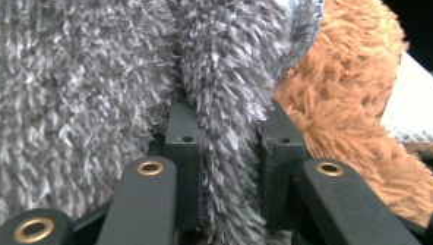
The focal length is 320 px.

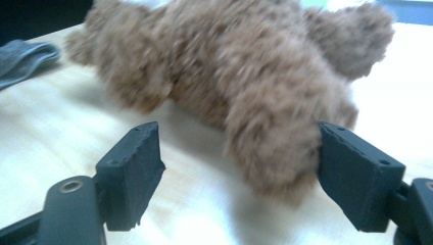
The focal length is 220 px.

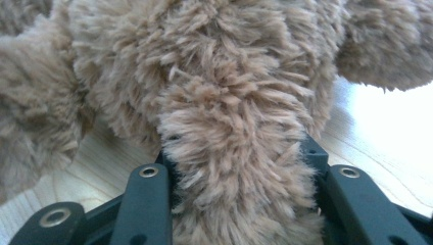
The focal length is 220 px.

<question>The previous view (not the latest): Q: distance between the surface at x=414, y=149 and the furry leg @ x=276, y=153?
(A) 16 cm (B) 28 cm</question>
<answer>A</answer>
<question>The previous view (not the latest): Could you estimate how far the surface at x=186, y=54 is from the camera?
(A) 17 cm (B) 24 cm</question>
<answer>A</answer>
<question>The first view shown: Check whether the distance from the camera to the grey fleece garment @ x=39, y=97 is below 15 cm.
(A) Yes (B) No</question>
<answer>A</answer>
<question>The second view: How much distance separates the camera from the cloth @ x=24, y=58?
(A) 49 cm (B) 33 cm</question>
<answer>B</answer>
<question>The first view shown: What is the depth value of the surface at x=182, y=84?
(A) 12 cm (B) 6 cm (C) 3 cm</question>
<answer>A</answer>
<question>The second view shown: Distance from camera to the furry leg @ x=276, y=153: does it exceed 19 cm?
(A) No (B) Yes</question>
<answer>A</answer>
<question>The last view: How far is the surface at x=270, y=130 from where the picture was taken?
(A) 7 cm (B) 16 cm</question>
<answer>A</answer>
